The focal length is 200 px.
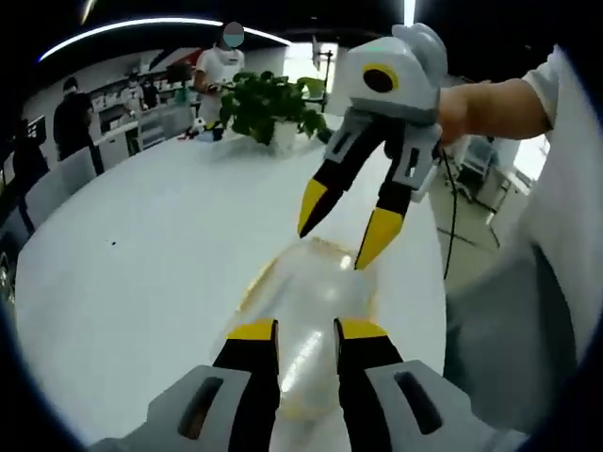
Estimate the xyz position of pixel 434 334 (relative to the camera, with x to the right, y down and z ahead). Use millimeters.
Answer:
(181, 153, 209)

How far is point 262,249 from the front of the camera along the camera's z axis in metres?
0.311

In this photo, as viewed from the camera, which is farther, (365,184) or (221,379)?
(365,184)

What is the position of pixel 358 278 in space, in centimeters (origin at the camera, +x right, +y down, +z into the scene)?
(7.7, 7.6, 28.4)

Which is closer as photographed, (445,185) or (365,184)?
(365,184)

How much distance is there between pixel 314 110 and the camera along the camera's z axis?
22.41 inches

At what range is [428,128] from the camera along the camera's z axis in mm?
127

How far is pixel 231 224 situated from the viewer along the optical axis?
1.136ft

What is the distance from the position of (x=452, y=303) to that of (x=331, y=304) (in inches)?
8.34

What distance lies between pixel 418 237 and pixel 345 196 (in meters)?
0.195

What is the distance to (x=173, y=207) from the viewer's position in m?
0.366

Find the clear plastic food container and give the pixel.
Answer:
(310, 286)

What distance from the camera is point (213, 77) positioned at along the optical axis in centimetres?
104.3

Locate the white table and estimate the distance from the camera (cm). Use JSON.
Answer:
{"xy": [142, 253], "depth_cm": 26.1}

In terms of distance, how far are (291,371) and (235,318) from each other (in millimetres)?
92

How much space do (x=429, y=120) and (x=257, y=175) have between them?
447 mm

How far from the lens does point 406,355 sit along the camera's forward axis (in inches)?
7.47

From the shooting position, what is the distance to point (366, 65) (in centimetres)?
10.3

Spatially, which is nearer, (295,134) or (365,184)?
(365,184)

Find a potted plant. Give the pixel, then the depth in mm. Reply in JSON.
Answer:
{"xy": [273, 105], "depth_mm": 523}
